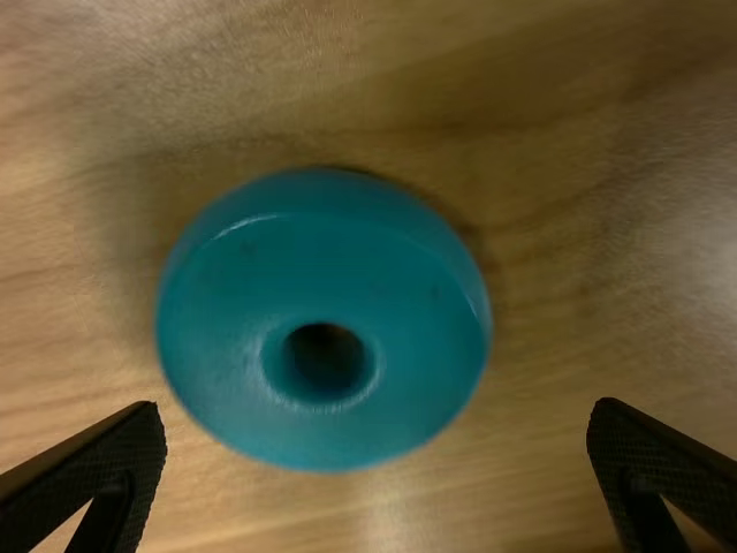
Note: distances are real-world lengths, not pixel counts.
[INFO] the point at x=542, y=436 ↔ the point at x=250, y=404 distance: 77 millimeters
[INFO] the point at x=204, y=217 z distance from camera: 73 millimeters
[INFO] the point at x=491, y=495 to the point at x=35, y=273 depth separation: 38 millimeters
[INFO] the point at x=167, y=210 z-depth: 83 millimeters
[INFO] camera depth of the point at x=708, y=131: 81 millimeters
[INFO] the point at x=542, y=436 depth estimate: 116 millimeters
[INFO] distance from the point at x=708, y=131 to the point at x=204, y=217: 90 millimeters
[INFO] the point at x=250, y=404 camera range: 81 millimeters
